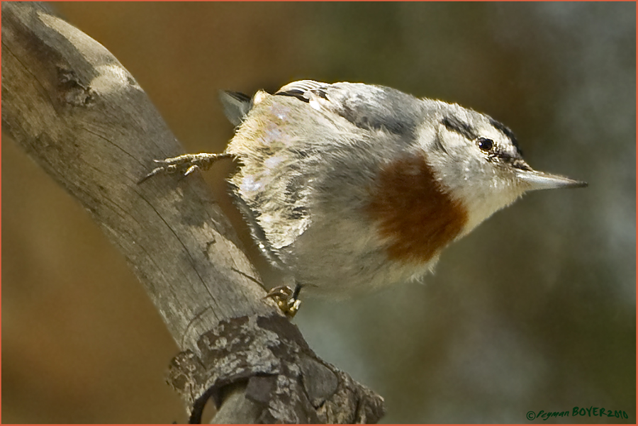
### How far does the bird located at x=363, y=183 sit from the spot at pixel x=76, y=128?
Approximately 7.3 centimeters.

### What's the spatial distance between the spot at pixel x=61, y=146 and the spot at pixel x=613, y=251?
approx 18.4 centimeters

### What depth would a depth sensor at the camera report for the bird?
About 19.5 centimeters from the camera.

